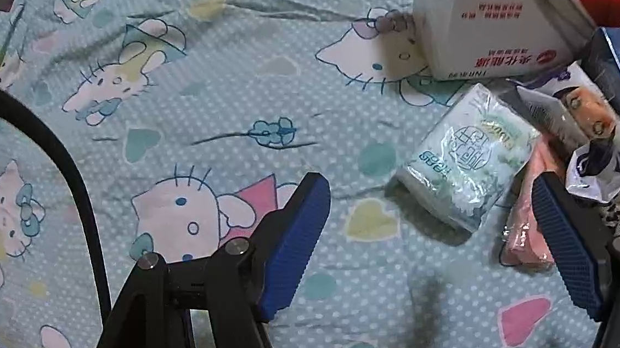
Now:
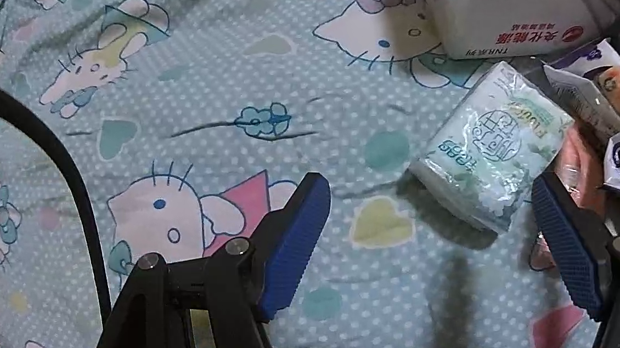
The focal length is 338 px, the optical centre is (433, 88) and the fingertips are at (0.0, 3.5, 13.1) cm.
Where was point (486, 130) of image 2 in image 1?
[460, 143]
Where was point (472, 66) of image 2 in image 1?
[454, 87]
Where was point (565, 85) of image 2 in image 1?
[537, 103]
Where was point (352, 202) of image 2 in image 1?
[347, 202]
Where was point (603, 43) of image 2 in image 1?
[573, 65]
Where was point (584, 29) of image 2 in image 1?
[556, 53]
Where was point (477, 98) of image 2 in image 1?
[453, 116]
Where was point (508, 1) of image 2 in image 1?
[483, 31]
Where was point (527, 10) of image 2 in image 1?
[501, 38]
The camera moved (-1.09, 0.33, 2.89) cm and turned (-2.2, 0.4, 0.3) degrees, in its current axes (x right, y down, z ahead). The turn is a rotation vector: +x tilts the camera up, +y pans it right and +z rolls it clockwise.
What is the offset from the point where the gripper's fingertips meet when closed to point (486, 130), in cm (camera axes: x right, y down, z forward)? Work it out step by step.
In image 1: (460, 143)
Lens distortion: small
With the camera's turn undone = (460, 143) rotated by (2.2, -0.4, -0.3) degrees = (458, 130)
Disparity in x = 458 − 486 = -28 px
Pixels from centre = 458 − 433 = 25 px
Depth = (focal length × move right − pixels from centre × move ahead) ÷ disparity = (338 × (-1.09) − 25 × 2.89) ÷ (-28) = (-368.42 − 72.25) ÷ (-28) = -440.67 ÷ (-28) = 15.7 cm
Right of the camera = (x − centre x) × depth ÷ focal length = (486 − 433) × 15.7 ÷ 338 = 2.5 cm
Down from the camera = (y − centre y) × depth ÷ focal length = (130 − 88) × 15.7 ÷ 338 = 2.0 cm
Offset = (right, down, depth) − fingertips = (2.5, 2.0, 15.7) − (0.0, 3.5, 13.1) = (2.5, -1.5, 2.6) cm
Between the fingers? no
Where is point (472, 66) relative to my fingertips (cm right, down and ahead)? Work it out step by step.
In image 1: (454, 87)
Lens distortion: small
With the camera's turn undone = (454, 87) rotated by (2.2, -0.4, -0.3) degrees = (452, 74)
Disparity in x = 452 − 472 = -20 px
Pixels from centre = 452 − 433 = 19 px
Depth = (focal length × move right − pixels from centre × move ahead) ÷ disparity = (338 × (-1.09) − 19 × 2.89) ÷ (-20) = (-368.42 − 54.91) ÷ (-20) = -423.33 ÷ (-20) = 21.2 cm
Right of the camera = (x − centre x) × depth ÷ focal length = (472 − 433) × 21.2 ÷ 338 = 2.4 cm
Down from the camera = (y − centre y) × depth ÷ focal length = (66 − 88) × 21.2 ÷ 338 = -1.4 cm
Offset = (right, down, depth) − fingertips = (2.4, -1.4, 21.2) − (0.0, 3.5, 13.1) = (2.4, -4.9, 8.1) cm
Between the fingers? no
